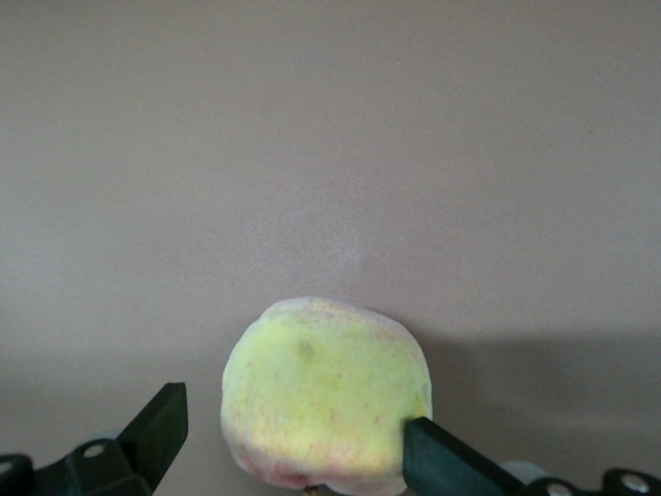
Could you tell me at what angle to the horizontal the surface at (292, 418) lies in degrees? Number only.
5
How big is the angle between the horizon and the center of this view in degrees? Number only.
76
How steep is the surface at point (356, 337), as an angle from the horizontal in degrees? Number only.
40
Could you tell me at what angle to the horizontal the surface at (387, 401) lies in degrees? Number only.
32
